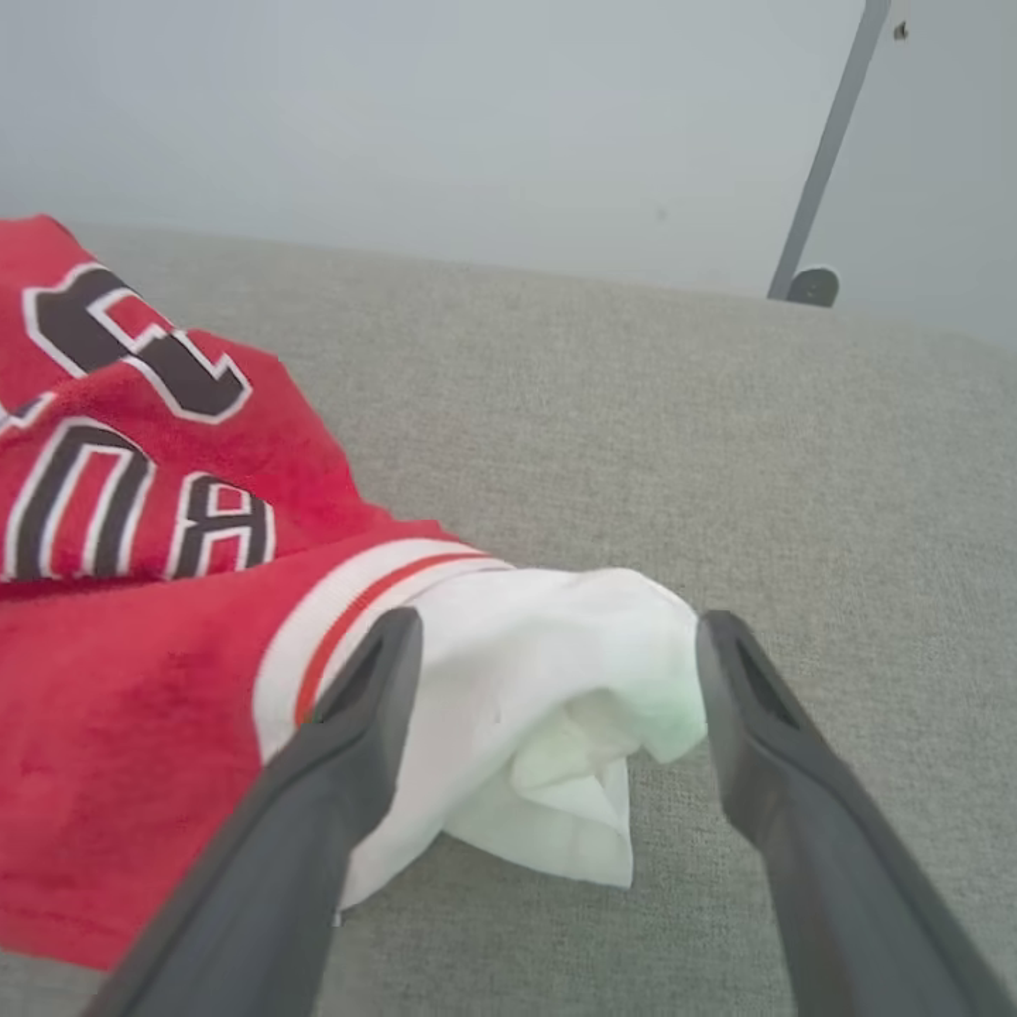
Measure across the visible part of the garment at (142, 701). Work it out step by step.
True span ≈ 15.6 cm
Endpoints: (95, 965), (208, 335)
Span in pixels = sqrt((208 - 95)^2 + (965 - 335)^2) = 640 px
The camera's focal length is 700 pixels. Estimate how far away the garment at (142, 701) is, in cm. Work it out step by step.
Depth = focal length * true span / span in pixels = 700 * 15.6 / 640 = 17.1 cm
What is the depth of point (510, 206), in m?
0.54
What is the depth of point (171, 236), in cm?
38.4
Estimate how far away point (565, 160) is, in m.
0.51
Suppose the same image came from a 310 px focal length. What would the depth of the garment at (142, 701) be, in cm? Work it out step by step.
Depth = focal length * true span / span in pixels = 310 * 15.6 / 640 = 7.6 cm
